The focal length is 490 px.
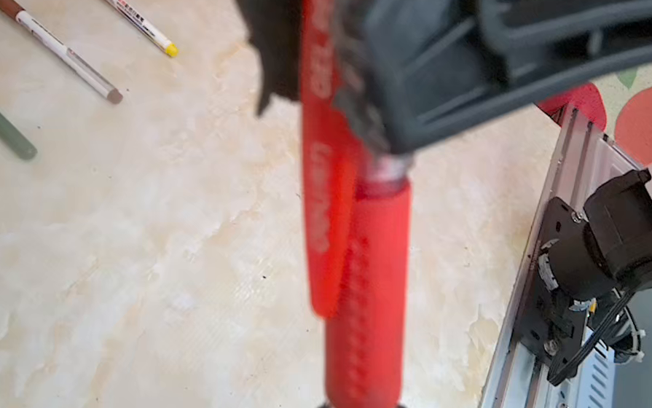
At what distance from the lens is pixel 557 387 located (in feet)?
1.505

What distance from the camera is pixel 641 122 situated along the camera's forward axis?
682 mm

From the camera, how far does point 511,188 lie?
0.567m

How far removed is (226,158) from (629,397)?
448 mm

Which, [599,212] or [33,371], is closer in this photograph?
[33,371]

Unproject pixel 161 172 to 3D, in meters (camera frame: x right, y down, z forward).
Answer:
(-0.129, -0.026, 0.398)

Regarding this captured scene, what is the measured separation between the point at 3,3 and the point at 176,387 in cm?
31.1

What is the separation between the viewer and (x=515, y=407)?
432 mm

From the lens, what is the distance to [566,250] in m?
0.484

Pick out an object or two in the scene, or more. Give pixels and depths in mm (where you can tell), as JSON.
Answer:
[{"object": "red pen cap", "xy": [329, 159]}, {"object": "marble table", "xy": [49, 326], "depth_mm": 323}]

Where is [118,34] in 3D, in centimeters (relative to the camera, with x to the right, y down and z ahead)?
(-18.4, -14.3, 43.8)

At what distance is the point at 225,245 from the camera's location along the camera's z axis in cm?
39.2

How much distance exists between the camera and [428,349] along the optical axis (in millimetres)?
423

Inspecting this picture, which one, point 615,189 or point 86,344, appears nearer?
point 86,344

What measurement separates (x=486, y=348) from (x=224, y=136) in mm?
294

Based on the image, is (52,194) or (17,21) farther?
(17,21)

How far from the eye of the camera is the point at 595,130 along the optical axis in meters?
0.704

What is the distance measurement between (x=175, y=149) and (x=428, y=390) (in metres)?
0.275
